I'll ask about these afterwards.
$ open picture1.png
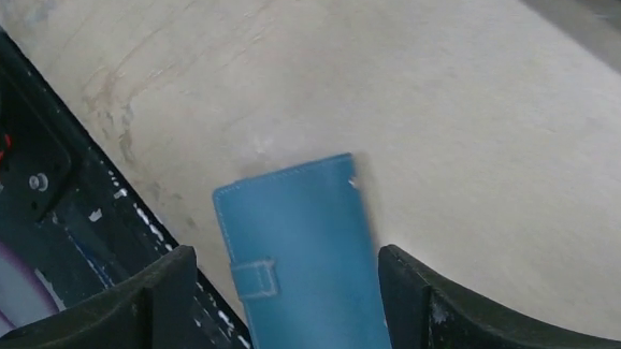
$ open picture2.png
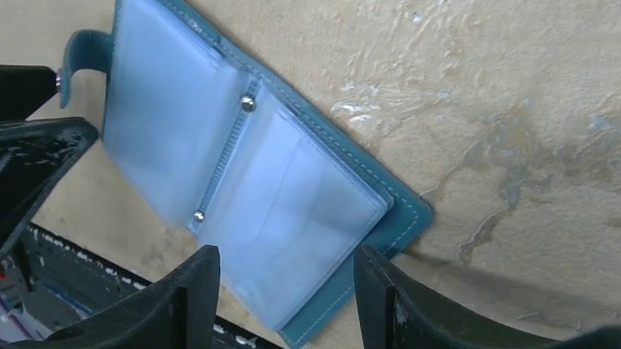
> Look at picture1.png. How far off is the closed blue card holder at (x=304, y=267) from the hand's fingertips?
6cm in a straight line.
